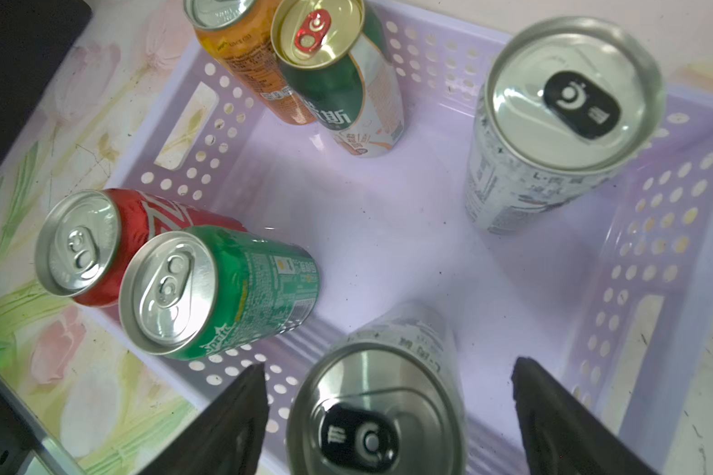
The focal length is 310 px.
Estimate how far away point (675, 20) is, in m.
0.248
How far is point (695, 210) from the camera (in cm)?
15.3
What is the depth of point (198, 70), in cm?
23.0
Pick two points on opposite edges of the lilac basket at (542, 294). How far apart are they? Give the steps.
True size ≈ 34.7 cm
Edges: (115, 171), (700, 347)
Size in the image = √((700 - 115)² + (347 - 171)²) = 611 px
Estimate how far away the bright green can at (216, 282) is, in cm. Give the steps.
True size ≈ 6.1 cm
Edges: (203, 226), (231, 347)
Size in the image = √((231 - 203)² + (347 - 226)²) = 124 px
Depth = focal length · true size / size in the image = 310 · 6.1 / 124 = 15.2 cm
